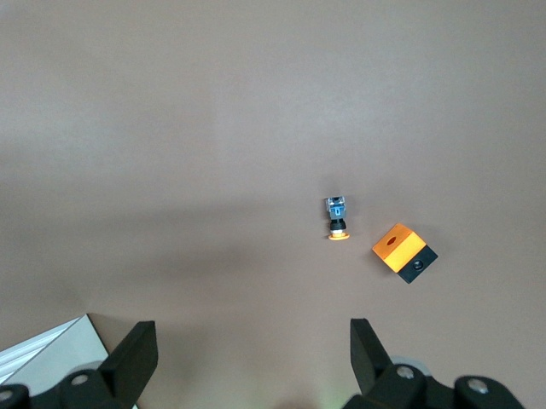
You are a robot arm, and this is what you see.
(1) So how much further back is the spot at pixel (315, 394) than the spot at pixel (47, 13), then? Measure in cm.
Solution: 12.8 cm.
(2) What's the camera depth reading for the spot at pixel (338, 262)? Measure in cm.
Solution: 64.3 cm.
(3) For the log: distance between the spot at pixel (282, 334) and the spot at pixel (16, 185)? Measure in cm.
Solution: 59.1 cm.
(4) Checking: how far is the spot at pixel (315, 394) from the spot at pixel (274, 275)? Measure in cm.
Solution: 28.1 cm.
